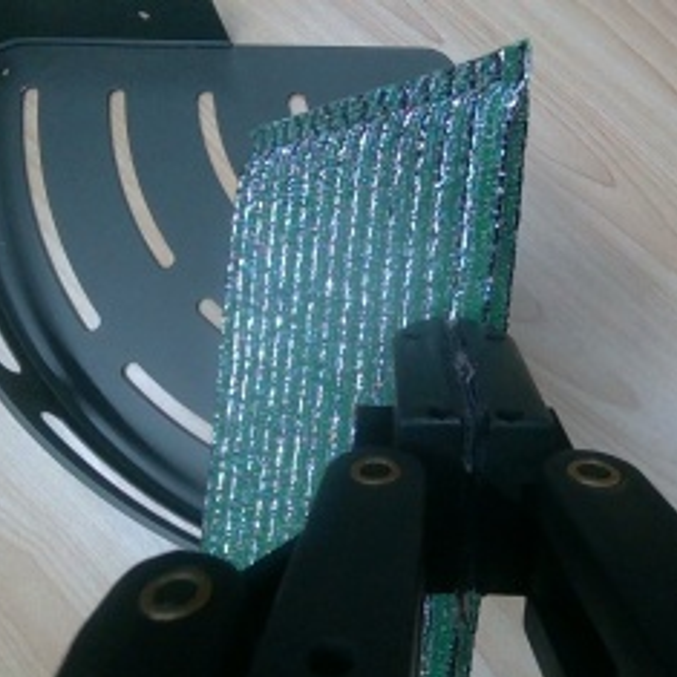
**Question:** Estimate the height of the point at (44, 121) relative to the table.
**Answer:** Its height is 0.0 cm.

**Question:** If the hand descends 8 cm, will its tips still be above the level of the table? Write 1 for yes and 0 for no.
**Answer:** 1

